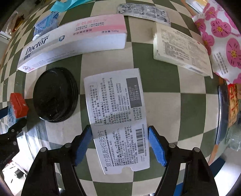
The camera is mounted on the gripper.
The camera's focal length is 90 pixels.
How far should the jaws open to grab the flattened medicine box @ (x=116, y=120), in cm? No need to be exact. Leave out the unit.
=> 7
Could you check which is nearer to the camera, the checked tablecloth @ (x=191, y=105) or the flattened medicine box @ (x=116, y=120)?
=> flattened medicine box
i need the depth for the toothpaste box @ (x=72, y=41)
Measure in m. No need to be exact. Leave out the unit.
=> 0.09
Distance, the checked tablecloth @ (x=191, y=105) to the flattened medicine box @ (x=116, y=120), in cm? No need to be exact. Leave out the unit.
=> 14
